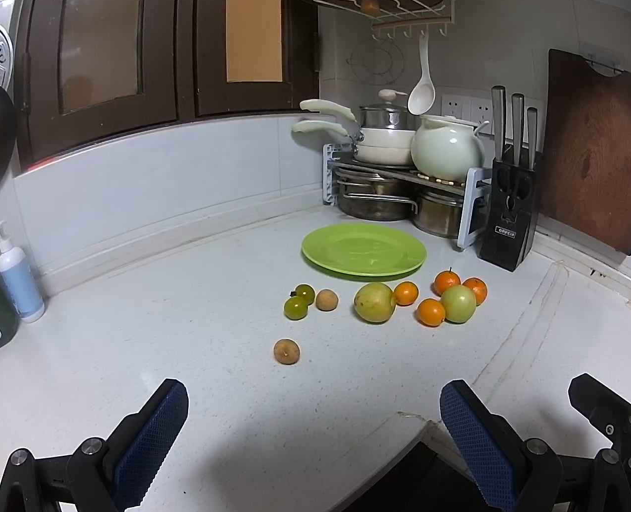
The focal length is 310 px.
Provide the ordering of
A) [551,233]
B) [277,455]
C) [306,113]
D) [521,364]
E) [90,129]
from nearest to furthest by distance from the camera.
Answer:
1. [277,455]
2. [521,364]
3. [90,129]
4. [551,233]
5. [306,113]

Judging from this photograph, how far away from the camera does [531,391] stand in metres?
0.25

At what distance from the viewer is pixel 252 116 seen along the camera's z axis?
694 mm

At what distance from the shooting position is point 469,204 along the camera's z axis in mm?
509

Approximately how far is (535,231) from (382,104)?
0.47m

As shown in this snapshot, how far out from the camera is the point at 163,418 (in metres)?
0.08

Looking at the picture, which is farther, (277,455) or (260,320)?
(260,320)

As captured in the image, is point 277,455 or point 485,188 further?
point 485,188

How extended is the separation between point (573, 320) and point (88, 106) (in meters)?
0.96

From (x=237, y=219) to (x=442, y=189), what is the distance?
44.2 cm

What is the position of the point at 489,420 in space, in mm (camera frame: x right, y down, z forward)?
(52, 47, 70)

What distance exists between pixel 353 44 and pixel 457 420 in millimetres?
858

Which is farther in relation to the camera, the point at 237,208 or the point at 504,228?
the point at 237,208

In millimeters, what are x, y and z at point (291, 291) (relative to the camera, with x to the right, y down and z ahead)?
(-34, 51, 440)

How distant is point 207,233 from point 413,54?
26.18 inches

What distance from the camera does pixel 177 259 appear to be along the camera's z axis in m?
0.55

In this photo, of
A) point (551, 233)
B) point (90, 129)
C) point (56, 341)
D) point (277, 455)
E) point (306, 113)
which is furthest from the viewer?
point (306, 113)

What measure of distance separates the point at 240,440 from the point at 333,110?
67.0 centimetres

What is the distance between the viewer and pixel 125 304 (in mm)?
409

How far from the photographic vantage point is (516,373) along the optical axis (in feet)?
0.91

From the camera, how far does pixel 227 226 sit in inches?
26.21

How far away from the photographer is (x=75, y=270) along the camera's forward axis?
0.46 meters

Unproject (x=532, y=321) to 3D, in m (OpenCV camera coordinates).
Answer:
(0.320, 0.086, 0.361)
